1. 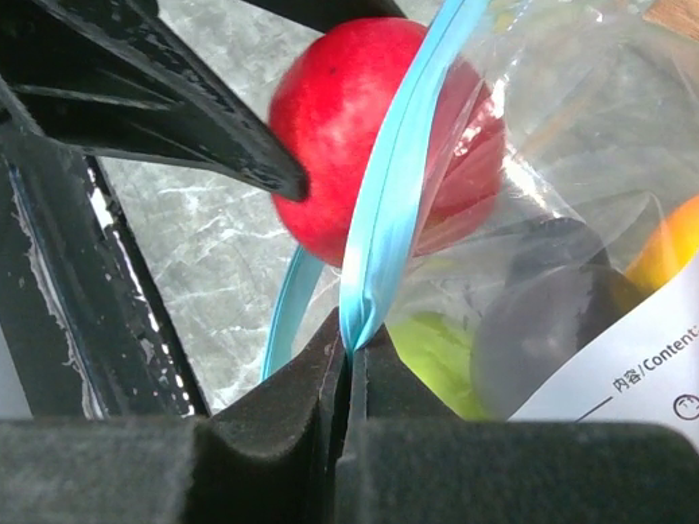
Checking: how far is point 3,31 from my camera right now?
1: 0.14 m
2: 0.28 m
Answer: 1: 0.14 m
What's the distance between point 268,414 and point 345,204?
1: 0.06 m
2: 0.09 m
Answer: 2: 0.09 m
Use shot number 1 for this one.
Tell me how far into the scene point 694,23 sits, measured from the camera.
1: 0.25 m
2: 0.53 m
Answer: 1: 0.25 m
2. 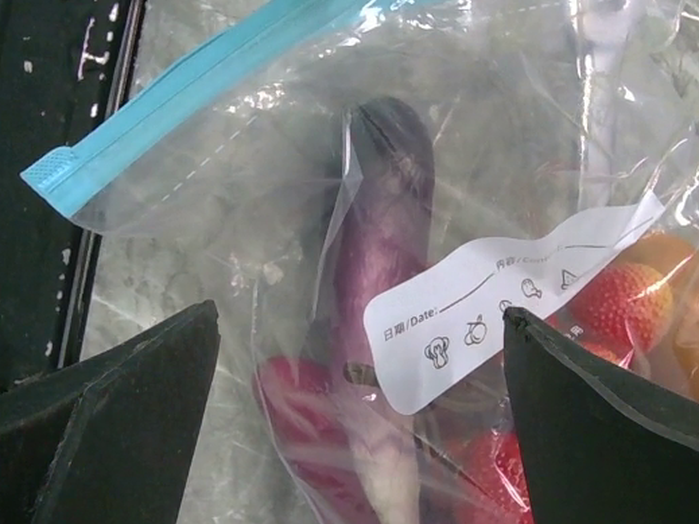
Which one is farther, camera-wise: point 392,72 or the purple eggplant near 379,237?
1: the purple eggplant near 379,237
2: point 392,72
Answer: 2: point 392,72
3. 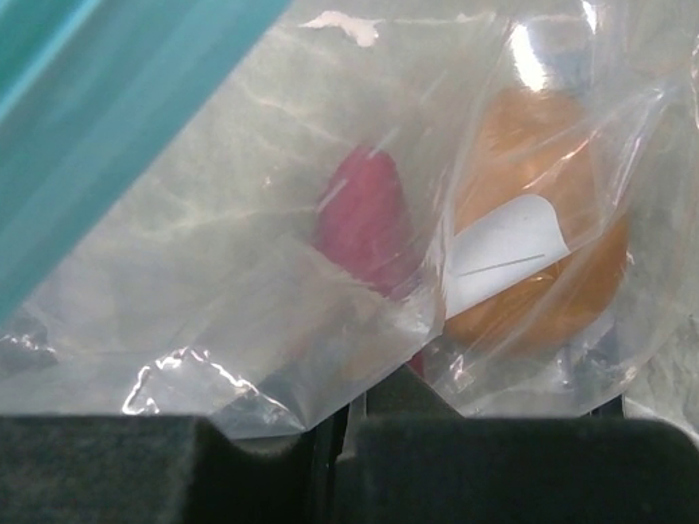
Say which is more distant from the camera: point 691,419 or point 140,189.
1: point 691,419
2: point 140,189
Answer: 2: point 140,189
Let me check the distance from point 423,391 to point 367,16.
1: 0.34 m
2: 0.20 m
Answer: 2: 0.20 m
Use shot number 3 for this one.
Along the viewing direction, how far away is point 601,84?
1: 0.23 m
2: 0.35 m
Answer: 1: 0.23 m
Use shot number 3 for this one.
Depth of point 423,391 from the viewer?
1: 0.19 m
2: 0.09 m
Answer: 2: 0.09 m
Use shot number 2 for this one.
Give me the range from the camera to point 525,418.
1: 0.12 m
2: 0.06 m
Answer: 1: 0.12 m
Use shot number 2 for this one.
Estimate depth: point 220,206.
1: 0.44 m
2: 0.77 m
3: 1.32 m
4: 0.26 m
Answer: 4: 0.26 m
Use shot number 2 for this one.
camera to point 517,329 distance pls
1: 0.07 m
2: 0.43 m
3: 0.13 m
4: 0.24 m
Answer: 3: 0.13 m
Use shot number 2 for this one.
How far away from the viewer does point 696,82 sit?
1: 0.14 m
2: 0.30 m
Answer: 2: 0.30 m
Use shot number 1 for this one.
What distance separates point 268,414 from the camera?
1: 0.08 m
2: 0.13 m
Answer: 1: 0.08 m
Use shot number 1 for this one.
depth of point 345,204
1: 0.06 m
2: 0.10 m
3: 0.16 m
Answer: 3: 0.16 m
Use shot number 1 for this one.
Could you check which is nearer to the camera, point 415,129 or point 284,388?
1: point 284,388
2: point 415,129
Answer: 1: point 284,388
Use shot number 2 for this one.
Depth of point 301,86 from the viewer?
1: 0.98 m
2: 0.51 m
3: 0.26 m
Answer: 3: 0.26 m
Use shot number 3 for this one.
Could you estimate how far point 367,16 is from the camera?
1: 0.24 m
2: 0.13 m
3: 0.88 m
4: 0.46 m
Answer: 1: 0.24 m
